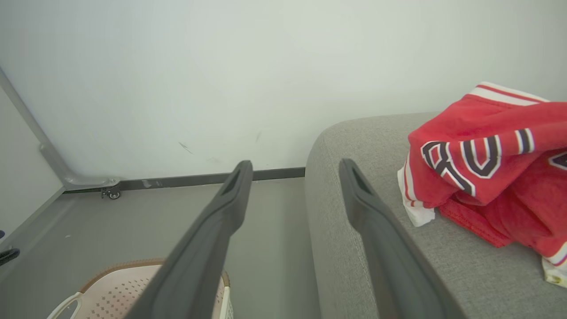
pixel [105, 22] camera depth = 54.9 cm.
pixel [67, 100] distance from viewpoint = 66.5 cm.
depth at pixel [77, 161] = 79.2 cm.
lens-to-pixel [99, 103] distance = 67.6 cm.
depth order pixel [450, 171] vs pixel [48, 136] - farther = Pixel [48, 136].
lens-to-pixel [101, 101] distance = 67.3 cm.
